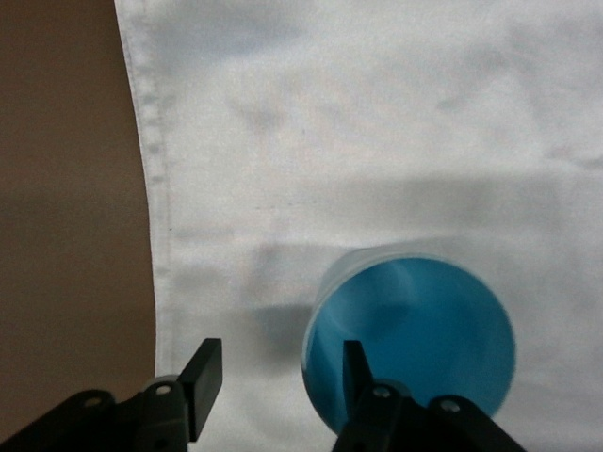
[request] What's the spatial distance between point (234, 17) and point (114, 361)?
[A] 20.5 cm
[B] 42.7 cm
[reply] A
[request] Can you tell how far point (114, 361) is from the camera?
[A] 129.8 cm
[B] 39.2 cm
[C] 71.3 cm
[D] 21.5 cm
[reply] D
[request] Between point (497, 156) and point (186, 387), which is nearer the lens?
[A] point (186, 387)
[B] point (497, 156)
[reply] A
